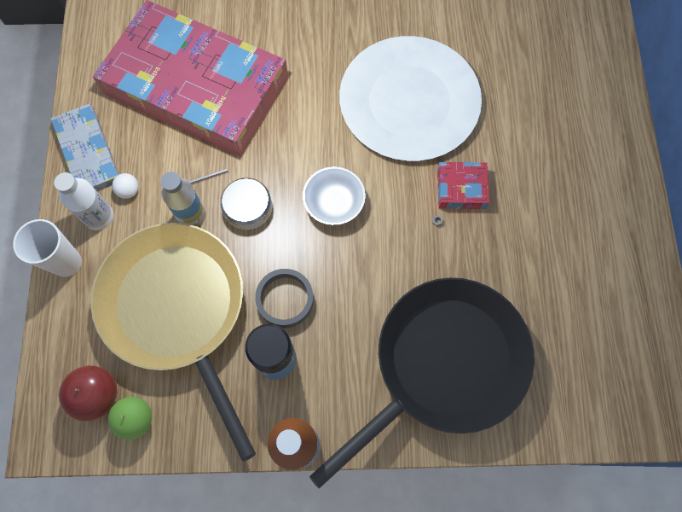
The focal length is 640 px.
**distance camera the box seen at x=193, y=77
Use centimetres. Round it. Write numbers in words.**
One hundred twelve centimetres.

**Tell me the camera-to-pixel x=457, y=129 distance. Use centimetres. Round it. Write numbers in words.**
One hundred fourteen centimetres.

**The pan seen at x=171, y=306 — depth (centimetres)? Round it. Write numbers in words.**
One hundred five centimetres.

